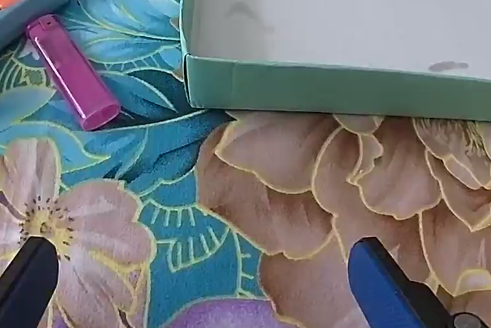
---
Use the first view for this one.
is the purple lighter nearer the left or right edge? left
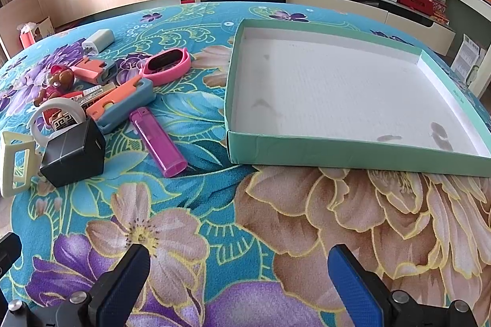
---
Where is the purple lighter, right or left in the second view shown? left
